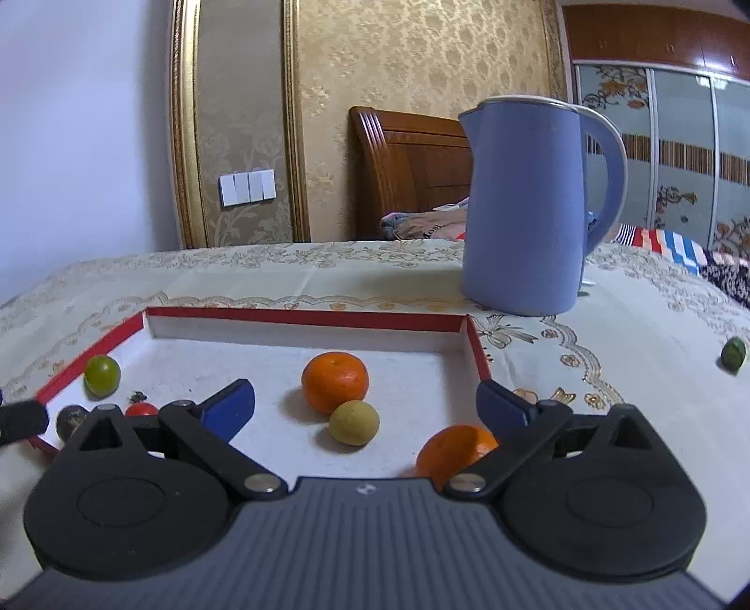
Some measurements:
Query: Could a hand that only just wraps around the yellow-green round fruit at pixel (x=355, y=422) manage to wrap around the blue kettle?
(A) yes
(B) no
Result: (B)
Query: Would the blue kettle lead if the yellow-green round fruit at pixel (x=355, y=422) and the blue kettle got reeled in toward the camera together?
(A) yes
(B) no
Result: (B)
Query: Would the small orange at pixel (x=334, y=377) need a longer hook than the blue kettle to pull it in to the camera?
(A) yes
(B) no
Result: (B)
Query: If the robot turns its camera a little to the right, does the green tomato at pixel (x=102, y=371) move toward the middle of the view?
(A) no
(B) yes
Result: (A)
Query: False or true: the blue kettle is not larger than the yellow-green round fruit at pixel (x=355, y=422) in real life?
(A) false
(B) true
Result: (A)
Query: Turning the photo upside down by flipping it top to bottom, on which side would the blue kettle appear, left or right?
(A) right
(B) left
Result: (A)
